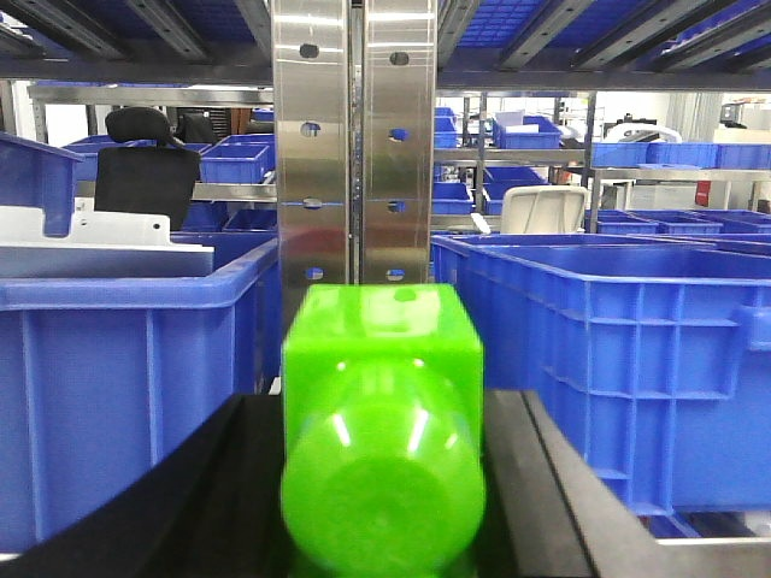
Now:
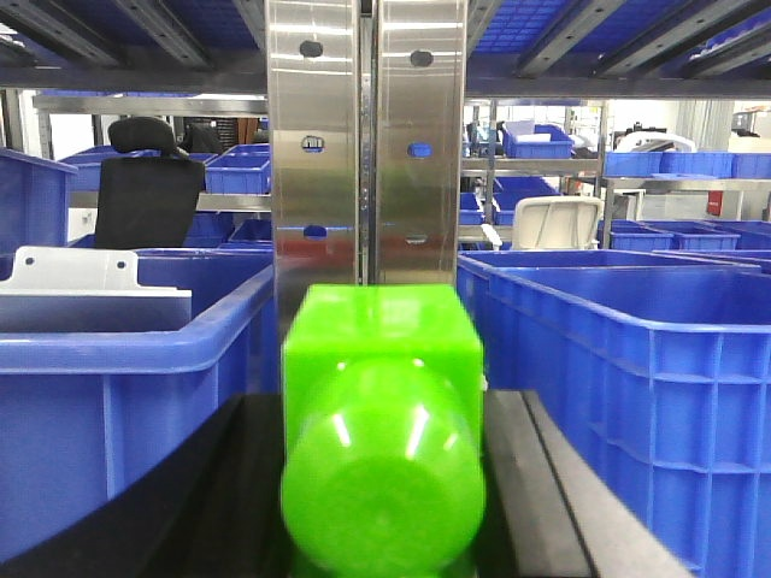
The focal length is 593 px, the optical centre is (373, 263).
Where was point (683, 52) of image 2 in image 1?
[654, 47]
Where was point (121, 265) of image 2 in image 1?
[156, 226]
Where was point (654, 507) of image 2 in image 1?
[591, 427]
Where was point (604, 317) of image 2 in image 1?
[554, 275]
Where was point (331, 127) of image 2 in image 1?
[327, 116]
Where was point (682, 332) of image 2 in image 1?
[612, 284]
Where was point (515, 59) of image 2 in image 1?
[496, 53]
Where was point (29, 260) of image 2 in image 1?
[83, 221]
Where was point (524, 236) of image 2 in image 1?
[512, 224]
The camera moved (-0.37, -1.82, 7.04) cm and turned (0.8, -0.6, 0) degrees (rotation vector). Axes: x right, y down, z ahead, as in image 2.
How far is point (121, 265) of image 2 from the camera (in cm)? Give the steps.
In image 1: (156, 226)
Lens distortion: small
Without the rotation = (156, 226) rotated by (-0.8, 0.6, 0) degrees = (163, 234)
Disparity in x = 163 - 121 = 42 px
Pixels from centre = 163 - 373 = -210 px
Depth = (focal length × move right - pixels from centre × move ahead) / disparity = (593 × (-0.37) - (-210) × 7.04) / 42 = (-219.41 - (-1478.4)) / 42 = 1258.99 / 42 = 30.0 cm
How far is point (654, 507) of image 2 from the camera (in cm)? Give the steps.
In image 1: (591, 427)
Lens distortion: small
Without the rotation = (591, 427) rotated by (-0.8, 0.6, 0) degrees = (599, 437)
Disparity in y = 437 - 507 = -70 px
Pixels from centre = 437 - 263 = 174 px
Depth = (focal length × move down - pixels from centre × move ahead) / disparity = (593 × (-1.82) - 174 × 7.04) / (-70) = (-1079.26 - 1224.96) / (-70) = -2304.22 / (-70) = 32.9 cm
